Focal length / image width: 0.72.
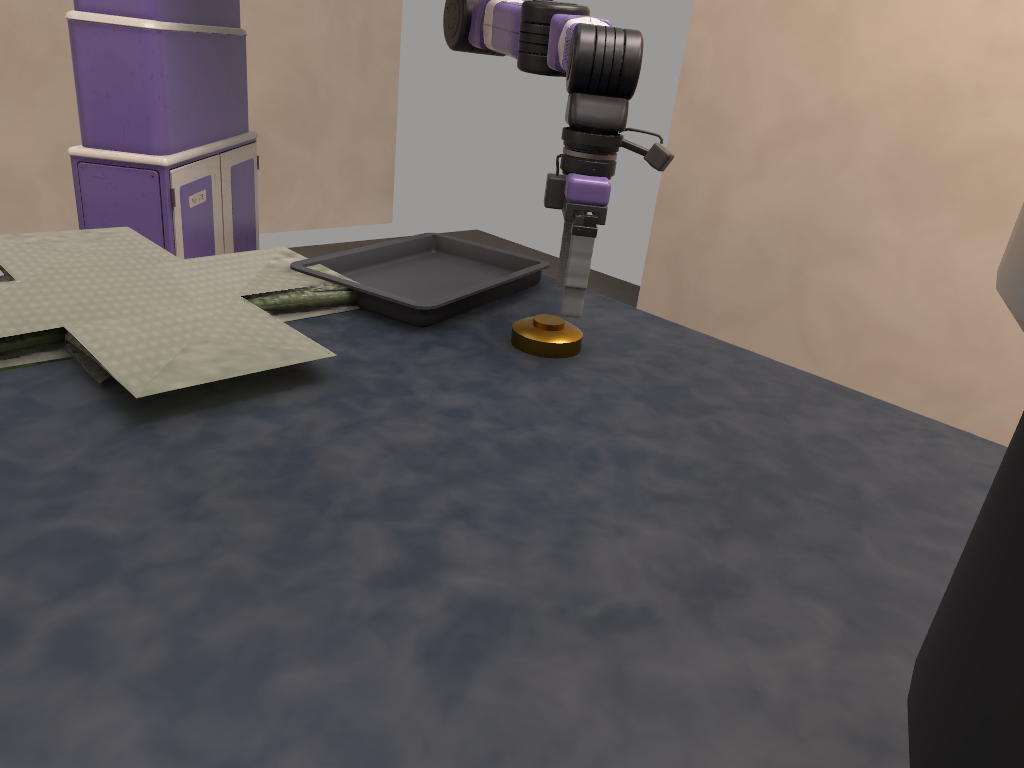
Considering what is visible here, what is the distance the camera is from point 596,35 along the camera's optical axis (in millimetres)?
784

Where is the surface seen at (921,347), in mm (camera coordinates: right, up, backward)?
(1493, 133, -2721)

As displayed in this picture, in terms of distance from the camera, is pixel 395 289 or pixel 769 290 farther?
pixel 769 290

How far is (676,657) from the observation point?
18.41 inches

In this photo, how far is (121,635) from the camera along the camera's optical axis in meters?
0.434

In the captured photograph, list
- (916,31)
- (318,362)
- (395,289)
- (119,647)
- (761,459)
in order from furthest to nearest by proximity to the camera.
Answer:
(916,31)
(395,289)
(318,362)
(761,459)
(119,647)

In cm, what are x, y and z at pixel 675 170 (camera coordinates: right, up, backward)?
(72.0, 94.0, -328.6)

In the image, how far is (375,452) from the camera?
0.656 meters

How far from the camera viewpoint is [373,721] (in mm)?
399

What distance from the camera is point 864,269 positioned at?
280.5 centimetres

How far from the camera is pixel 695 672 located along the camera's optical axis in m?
0.458

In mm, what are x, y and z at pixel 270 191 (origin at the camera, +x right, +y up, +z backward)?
(-1481, 1181, -4576)

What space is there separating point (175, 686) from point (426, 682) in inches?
5.34

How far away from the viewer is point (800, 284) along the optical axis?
299.3cm

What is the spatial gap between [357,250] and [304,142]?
12.673 ft

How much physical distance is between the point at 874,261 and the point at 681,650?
105.77 inches

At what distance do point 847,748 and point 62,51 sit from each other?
4.329m

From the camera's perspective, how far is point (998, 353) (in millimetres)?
2550

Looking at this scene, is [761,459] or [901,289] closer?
[761,459]

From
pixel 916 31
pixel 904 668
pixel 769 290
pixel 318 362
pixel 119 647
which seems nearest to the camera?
pixel 119 647

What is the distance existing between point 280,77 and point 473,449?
432.8 centimetres

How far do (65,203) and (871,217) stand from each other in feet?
12.407

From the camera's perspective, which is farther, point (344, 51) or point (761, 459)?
point (344, 51)
